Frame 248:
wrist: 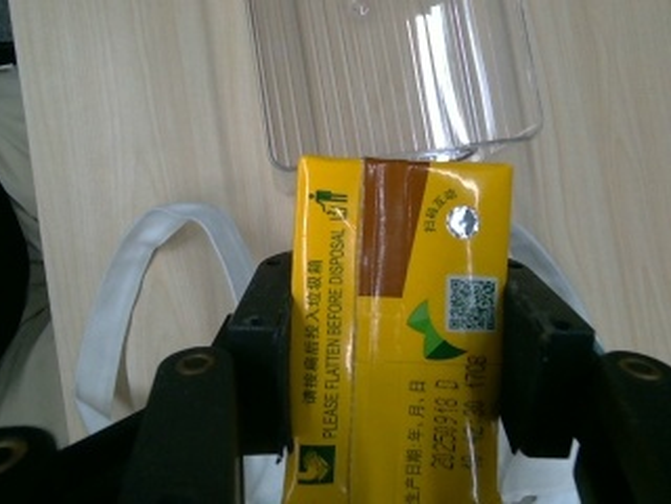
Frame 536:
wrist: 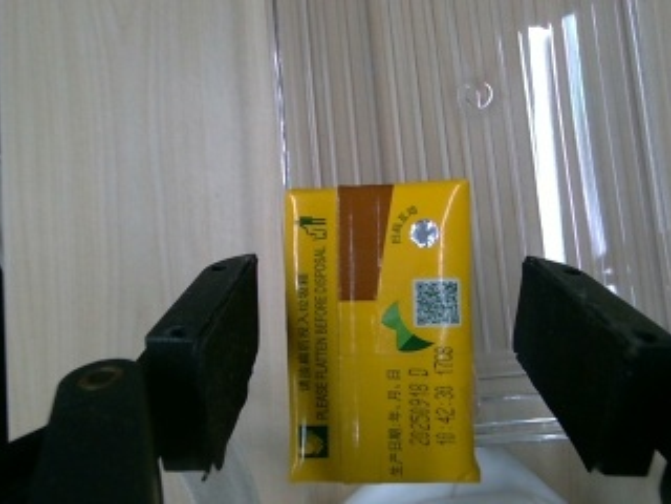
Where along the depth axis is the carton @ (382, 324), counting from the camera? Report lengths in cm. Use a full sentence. From where the picture was taken, the carton @ (382, 324) is about 9.5 cm away.
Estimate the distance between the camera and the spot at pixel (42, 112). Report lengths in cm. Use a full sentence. Judging by eye, the spot at pixel (42, 112) is 23.0 cm from the camera.
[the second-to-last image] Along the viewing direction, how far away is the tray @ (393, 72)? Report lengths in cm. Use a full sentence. The tray @ (393, 72) sits 32.8 cm from the camera.
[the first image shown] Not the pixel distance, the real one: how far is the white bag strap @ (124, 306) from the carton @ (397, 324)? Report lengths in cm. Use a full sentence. In the real scene, the white bag strap @ (124, 306) and the carton @ (397, 324) are separated by 27.3 cm, point to point.
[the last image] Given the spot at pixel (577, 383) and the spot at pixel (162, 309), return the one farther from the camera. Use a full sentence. Of the spot at pixel (577, 383) and the spot at pixel (162, 309), the one farther from the camera is the spot at pixel (162, 309).
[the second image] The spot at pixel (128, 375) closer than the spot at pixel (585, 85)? Yep.
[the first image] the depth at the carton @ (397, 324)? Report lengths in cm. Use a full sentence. The camera sees the carton @ (397, 324) at a depth of 7.0 cm.
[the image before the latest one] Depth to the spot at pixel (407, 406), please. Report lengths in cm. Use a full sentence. The spot at pixel (407, 406) sits 7.0 cm from the camera.
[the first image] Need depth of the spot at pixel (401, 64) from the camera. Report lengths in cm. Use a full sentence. The distance between the lens and the spot at pixel (401, 64) is 32.9 cm.
